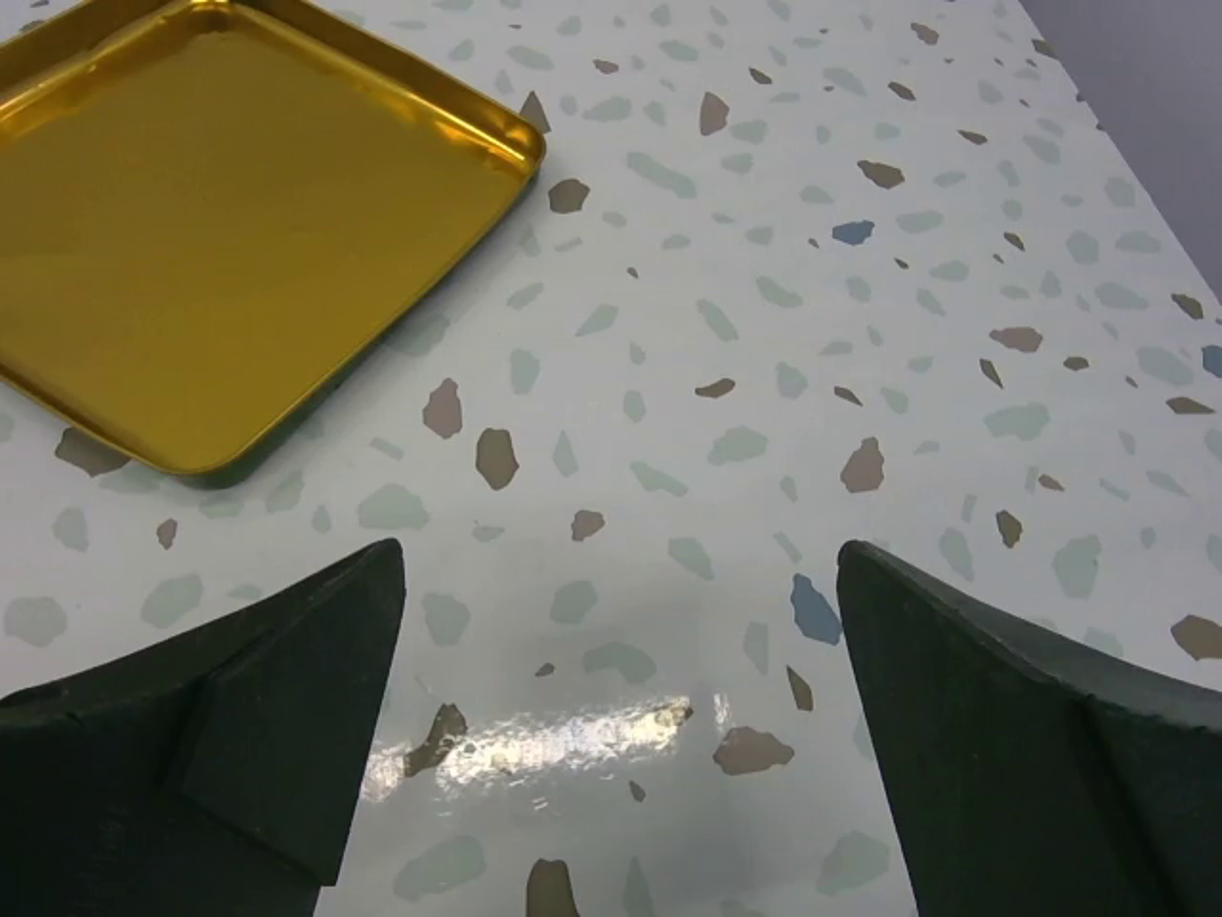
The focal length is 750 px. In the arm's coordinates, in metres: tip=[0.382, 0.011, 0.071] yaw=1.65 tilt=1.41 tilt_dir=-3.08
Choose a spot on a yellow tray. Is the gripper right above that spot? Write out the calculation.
Yellow tray: pixel (239, 180)
Spot straight below the gripper: (598, 651)
Error right in the image ≈ -0.131 m
Error up in the image ≈ 0.160 m
Image right, in the arm's axes = (cos(yaw), sin(yaw)) = (cos(1.65), sin(1.65)) = (-0.079, 0.997)
Image up, in the arm's axes = (-sin(yaw), cos(yaw)) = (-0.997, -0.079)
Move = error right · image right + error up · image up = -0.131 · (-0.079, 0.997) + 0.160 · (-0.997, -0.079) = (-0.149, -0.143) m
New position = tip + move = (0.382, 0.011) + (-0.149, -0.143) = (0.233, -0.132) m
Length of the move = √((-0.149)² + (-0.143)²) = 0.207 m
Lined up (within 0.02 m)? 0.207 ≥ 0.02, so no
